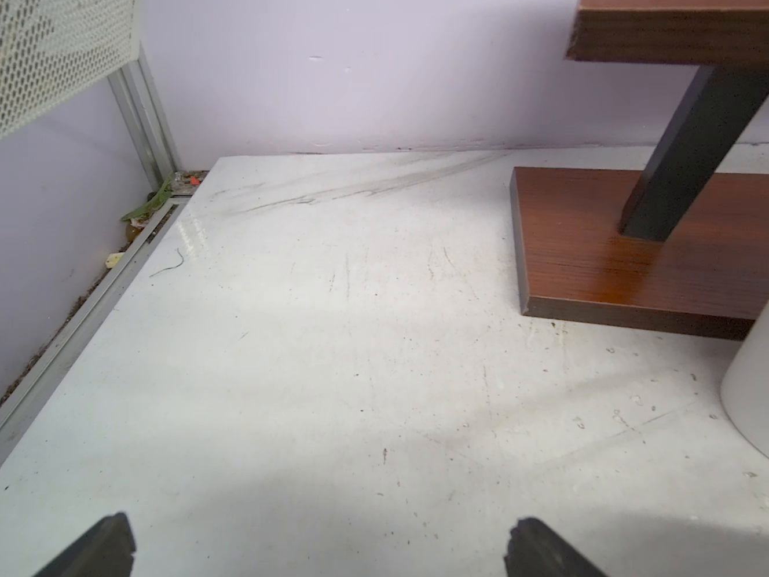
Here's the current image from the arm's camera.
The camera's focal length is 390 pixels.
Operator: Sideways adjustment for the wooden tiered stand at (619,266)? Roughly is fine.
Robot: right: 0.18m
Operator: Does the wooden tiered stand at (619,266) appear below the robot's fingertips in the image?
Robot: no
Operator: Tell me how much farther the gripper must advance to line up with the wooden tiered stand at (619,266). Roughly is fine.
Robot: about 0.17m
